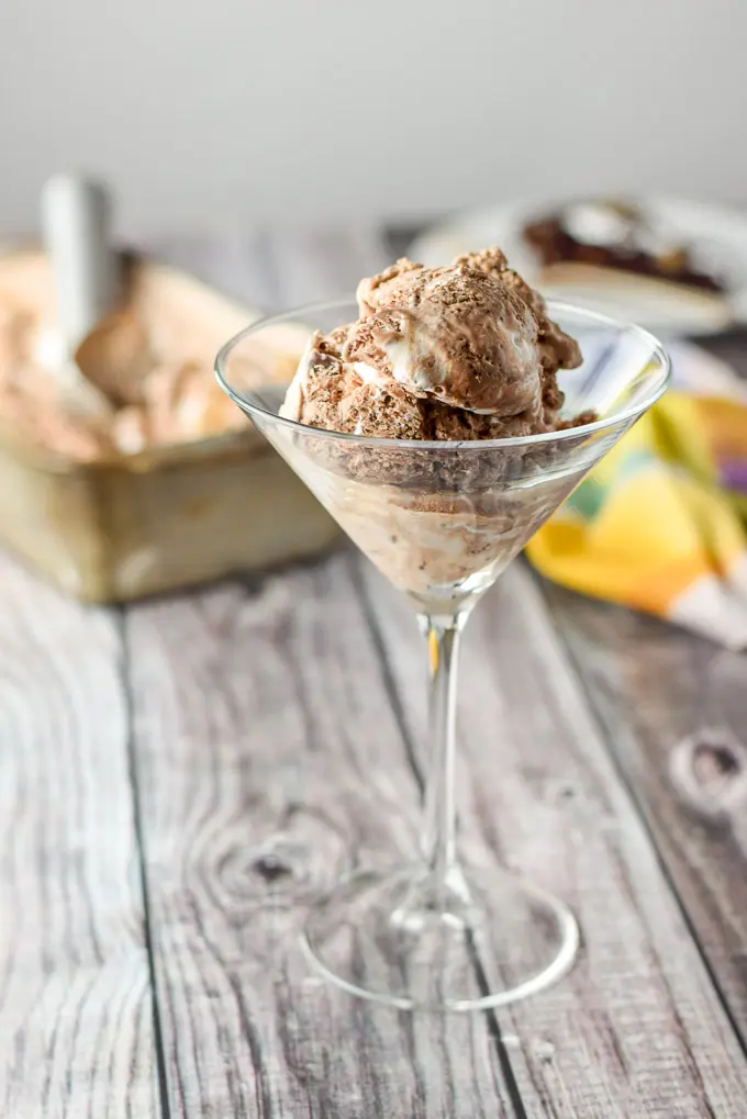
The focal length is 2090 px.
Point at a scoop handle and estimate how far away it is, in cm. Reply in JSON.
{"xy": [79, 253], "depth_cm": 82.2}
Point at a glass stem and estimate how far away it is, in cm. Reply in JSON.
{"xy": [441, 742], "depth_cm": 57.3}
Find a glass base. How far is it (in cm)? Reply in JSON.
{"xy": [442, 938], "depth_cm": 58.5}
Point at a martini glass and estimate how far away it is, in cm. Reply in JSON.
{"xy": [446, 581], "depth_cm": 53.4}
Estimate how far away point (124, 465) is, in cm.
69.2
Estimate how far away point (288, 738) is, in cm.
66.7
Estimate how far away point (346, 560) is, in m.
0.779
